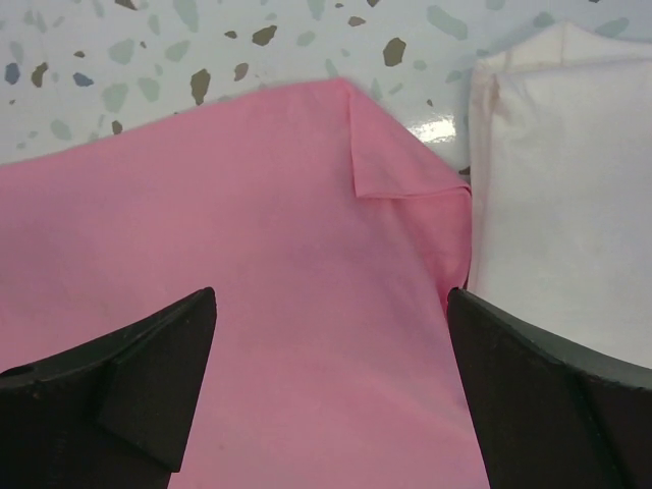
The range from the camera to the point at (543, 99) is 22.0 cm.
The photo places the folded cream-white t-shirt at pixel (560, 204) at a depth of 23.5 cm.
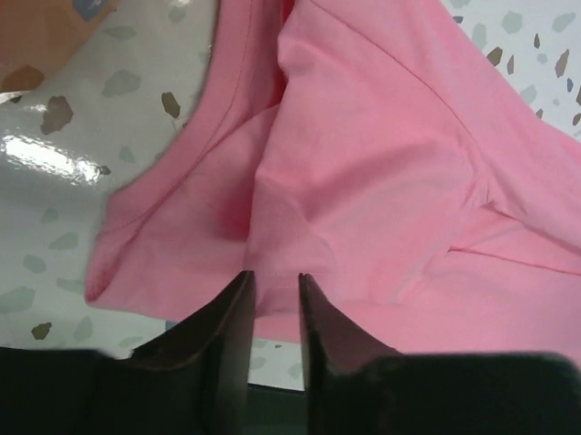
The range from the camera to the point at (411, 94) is 22.1 cm.
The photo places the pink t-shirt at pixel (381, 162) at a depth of 22.3 cm.
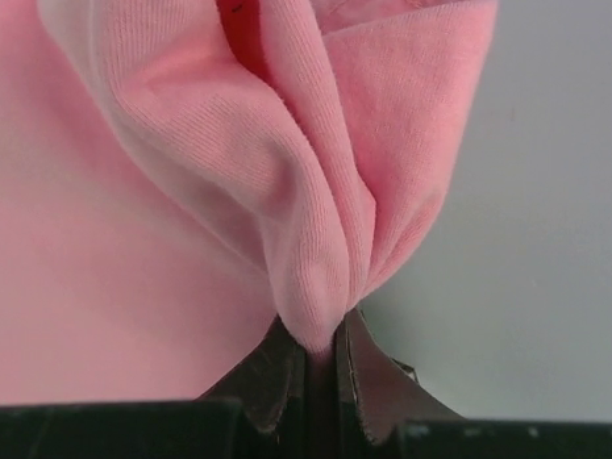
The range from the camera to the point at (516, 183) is 31.3 cm.
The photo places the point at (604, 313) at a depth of 31.2 cm.
